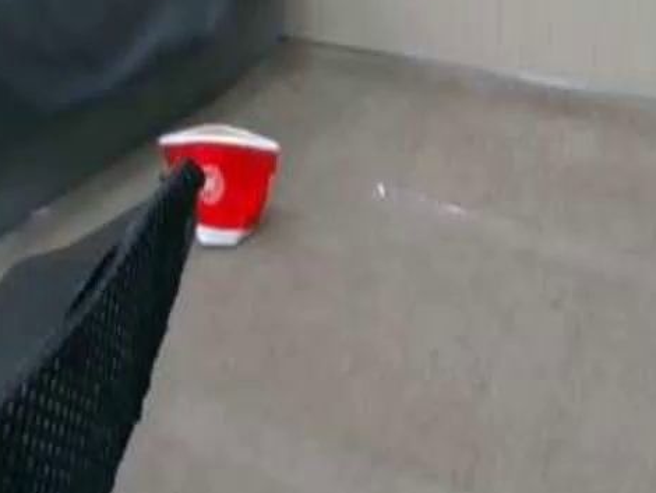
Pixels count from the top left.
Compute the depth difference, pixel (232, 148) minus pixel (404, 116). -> -28.4 cm
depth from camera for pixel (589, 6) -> 115.6 cm
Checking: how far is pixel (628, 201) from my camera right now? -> 92.2 cm
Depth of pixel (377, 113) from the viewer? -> 118.1 cm
